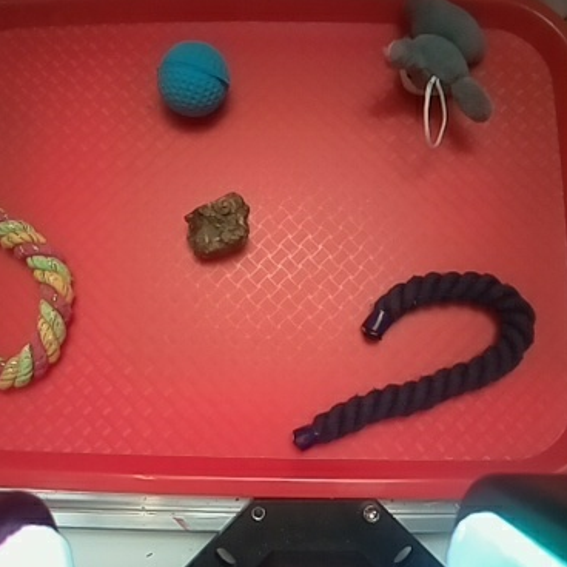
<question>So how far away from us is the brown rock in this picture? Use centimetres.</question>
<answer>28.8</answer>
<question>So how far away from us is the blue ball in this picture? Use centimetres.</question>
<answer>28.0</answer>
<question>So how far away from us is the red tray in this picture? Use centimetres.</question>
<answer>29.5</answer>
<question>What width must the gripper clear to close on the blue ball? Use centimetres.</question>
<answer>4.0</answer>
